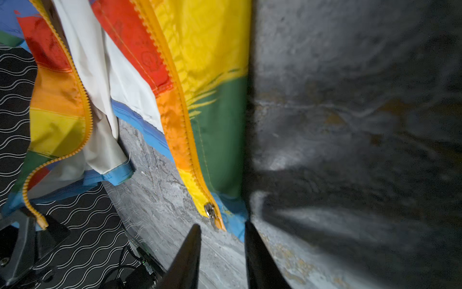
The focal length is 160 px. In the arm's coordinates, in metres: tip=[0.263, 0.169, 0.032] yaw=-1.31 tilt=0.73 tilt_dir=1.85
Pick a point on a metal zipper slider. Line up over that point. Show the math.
Metal zipper slider: at (209, 210)
Going straight down, the gripper lands at: (231, 220)
Error right in the picture ≈ -0.017 m
Error up in the picture ≈ -0.001 m
Picture right, in the arm's axes = (cos(yaw), sin(yaw)) = (cos(-1.31), sin(-1.31)) = (0.258, -0.966)
Picture up, in the arm's axes = (-sin(yaw), cos(yaw)) = (0.966, 0.258)
Move = error right × picture right + error up × picture up = -0.017 × (0.258, -0.966) + (-0.001) × (0.966, 0.258) = (-0.005, 0.016) m
Target = tip + move = (0.263, 0.169) + (-0.005, 0.016) = (0.258, 0.185) m
Length of the move = √((-0.005)² + 0.016²) = 0.017 m
Lined up before the move (within 0.02 m)? 0.017 < 0.02, so yes
